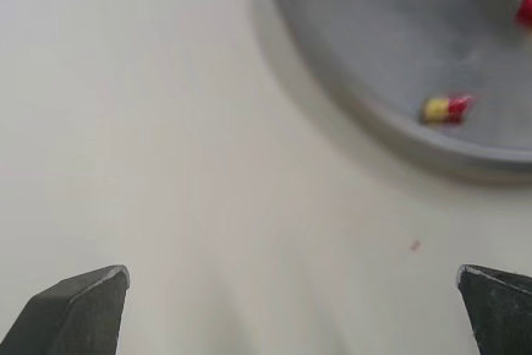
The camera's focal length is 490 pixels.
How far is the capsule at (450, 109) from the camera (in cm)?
18.5
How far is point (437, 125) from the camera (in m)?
0.19
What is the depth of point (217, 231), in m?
0.17
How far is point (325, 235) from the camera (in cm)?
16.9
